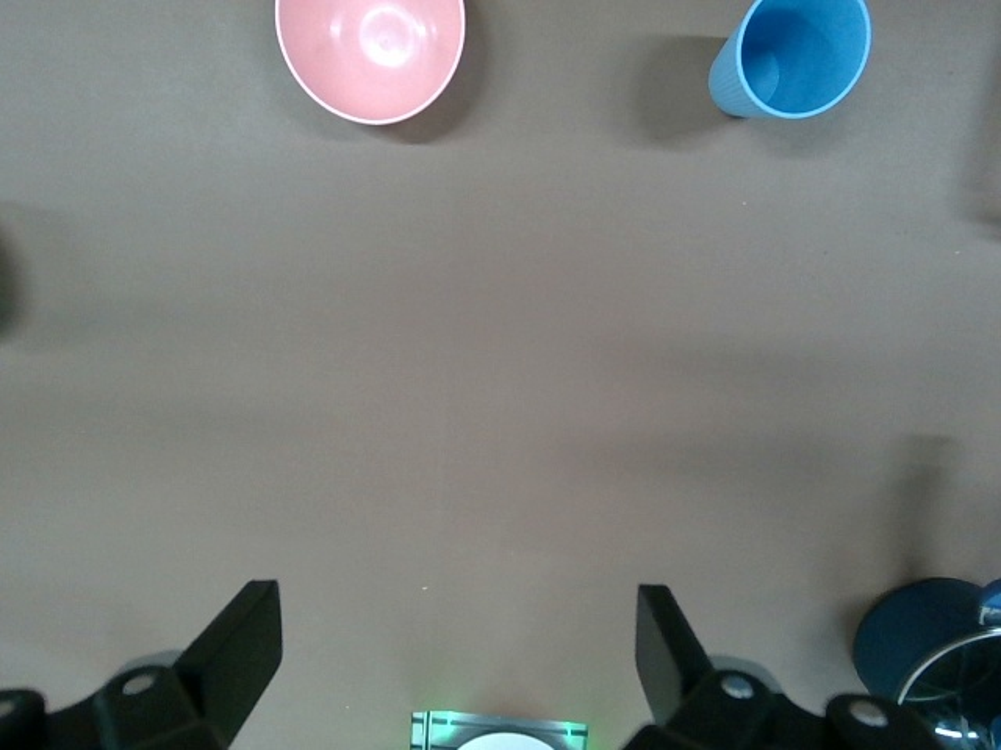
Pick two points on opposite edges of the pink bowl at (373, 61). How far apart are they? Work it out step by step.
True span ≈ 12.3 cm
Edge pixels: (287, 62), (457, 62)
Span in the image = 457 - 287 = 170 px
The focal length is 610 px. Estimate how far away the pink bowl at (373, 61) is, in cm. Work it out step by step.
Depth = focal length * true span / span in the image = 610 * 12.3 / 170 = 44.1 cm
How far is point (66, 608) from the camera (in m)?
0.64
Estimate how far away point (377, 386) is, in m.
0.56
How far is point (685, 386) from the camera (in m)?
0.55
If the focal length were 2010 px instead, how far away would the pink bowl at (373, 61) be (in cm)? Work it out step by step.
Depth = focal length * true span / span in the image = 2010 * 12.3 / 170 = 145.4 cm
